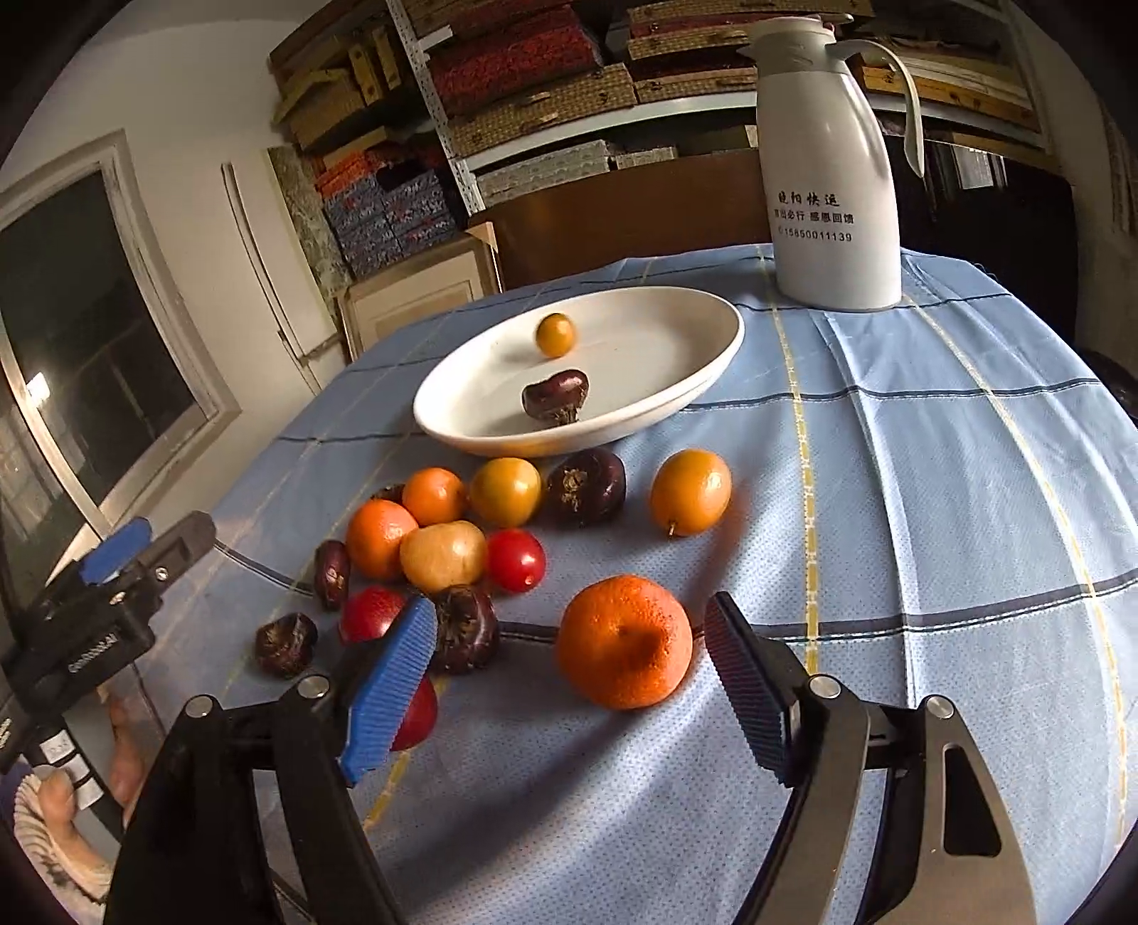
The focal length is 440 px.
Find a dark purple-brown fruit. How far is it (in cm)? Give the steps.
Position in the image: (555, 399)
Edge pixels: (526, 414), (588, 387)
Apparent size = √((588 − 526)² + (414 − 387)²) = 68 px
Actual size ≈ 4.3 cm
Distance from the camera = focal length × actual size / apparent size = 440 × 4.3 / 68 = 27.8 cm
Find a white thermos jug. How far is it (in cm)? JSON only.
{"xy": [827, 181], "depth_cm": 25.9}
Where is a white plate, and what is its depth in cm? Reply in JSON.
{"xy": [653, 348], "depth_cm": 34.4}
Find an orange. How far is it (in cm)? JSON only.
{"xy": [626, 634], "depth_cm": 13.1}
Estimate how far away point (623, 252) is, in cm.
107.5
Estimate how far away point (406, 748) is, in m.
0.14
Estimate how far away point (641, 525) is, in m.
0.21
